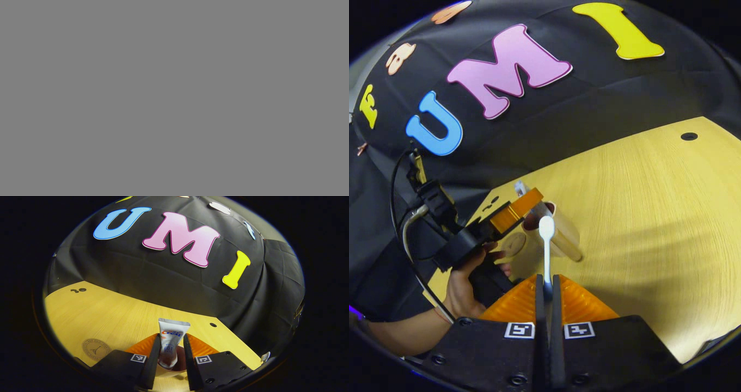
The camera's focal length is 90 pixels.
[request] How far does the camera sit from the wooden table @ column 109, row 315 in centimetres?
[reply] approximately 26.9 cm
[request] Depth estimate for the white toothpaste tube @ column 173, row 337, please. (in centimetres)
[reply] approximately 11.4 cm
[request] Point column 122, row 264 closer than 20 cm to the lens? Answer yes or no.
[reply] no
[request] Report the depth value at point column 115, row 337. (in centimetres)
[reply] approximately 19.6 cm
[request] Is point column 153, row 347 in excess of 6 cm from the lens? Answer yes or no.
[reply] yes
